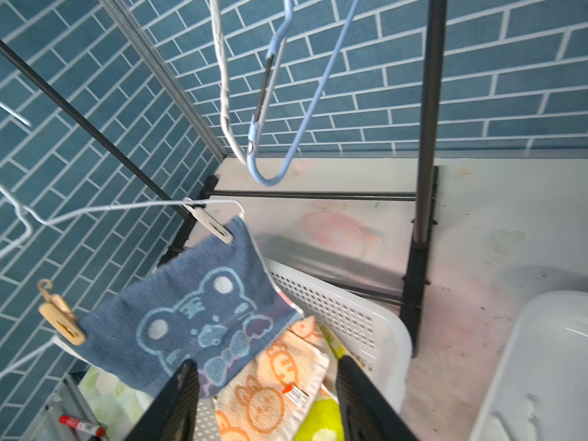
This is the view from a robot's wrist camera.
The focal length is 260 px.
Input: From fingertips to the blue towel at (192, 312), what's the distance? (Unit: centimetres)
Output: Approximately 27.4 cm.
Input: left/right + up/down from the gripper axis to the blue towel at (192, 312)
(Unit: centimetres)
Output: Left by 9.4 cm, down by 16.9 cm.
